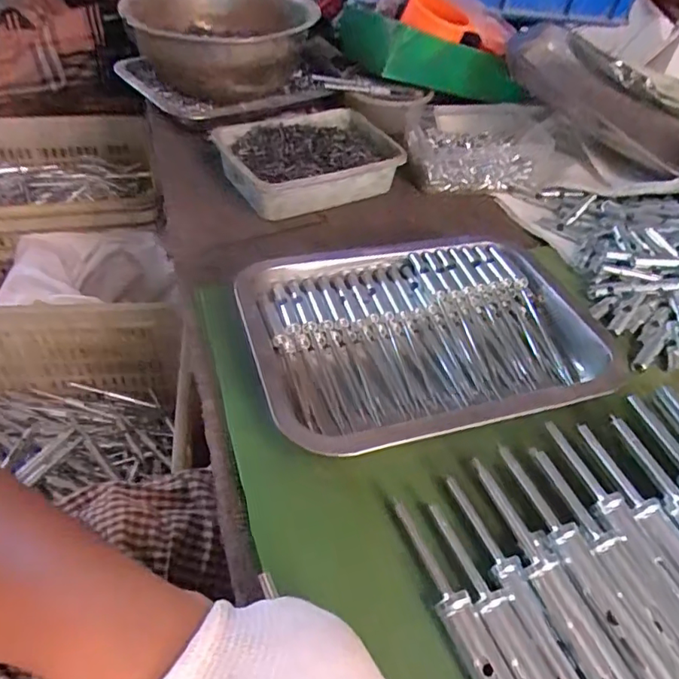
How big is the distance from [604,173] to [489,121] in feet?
0.49

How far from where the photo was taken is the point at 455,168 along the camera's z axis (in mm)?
591

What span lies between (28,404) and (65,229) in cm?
33.2

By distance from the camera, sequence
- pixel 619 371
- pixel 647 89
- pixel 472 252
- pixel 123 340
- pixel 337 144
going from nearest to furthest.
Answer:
pixel 619 371 → pixel 472 252 → pixel 337 144 → pixel 647 89 → pixel 123 340

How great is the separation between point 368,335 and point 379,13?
472mm

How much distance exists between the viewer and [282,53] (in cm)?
62.5

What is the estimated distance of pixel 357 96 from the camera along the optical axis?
2.264 ft

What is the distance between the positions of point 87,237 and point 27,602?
2.967ft

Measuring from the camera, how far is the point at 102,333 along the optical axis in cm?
86.2

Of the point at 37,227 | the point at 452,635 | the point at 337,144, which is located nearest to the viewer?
the point at 452,635

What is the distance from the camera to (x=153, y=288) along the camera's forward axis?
1021 millimetres

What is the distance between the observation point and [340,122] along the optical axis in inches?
24.74

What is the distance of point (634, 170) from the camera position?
60.1cm

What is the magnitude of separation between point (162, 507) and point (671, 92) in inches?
29.92

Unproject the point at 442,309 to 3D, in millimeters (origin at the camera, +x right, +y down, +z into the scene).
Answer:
(84, -24, 447)

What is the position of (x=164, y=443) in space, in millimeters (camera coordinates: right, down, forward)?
(-287, 170, 901)

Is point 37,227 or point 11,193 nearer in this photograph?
point 37,227

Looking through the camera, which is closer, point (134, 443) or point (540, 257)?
point (540, 257)

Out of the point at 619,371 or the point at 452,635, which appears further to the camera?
the point at 619,371

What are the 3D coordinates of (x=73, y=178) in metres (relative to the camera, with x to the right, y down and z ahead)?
(-0.589, -0.357, 1.217)

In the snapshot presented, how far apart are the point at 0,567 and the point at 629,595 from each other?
307 mm

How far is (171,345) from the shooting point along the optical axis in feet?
2.95

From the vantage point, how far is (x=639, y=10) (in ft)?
2.75
